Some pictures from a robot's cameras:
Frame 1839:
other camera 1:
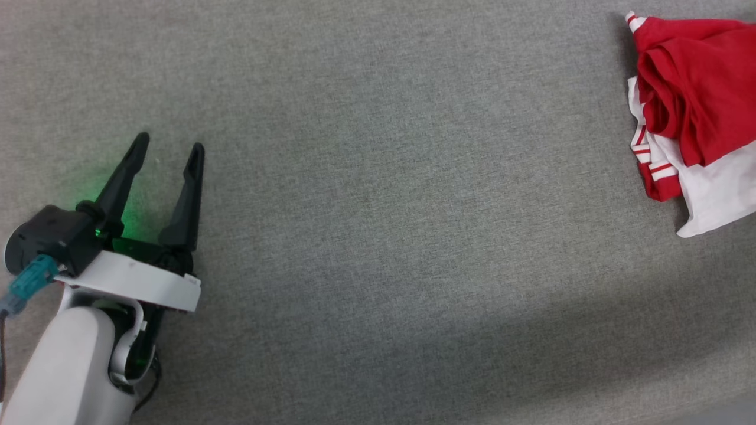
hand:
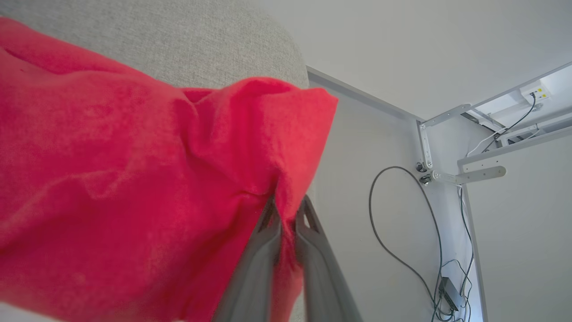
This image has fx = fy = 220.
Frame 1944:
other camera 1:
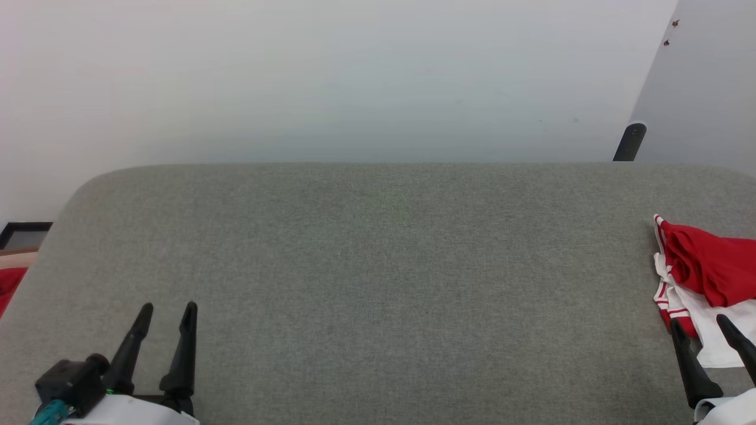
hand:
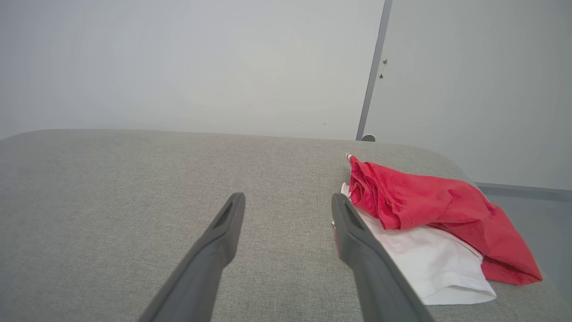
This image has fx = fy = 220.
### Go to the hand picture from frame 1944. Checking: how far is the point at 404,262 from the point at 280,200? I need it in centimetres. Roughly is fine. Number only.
16

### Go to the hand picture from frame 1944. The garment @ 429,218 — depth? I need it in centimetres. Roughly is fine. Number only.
24

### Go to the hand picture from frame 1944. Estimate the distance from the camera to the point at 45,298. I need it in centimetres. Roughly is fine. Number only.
21

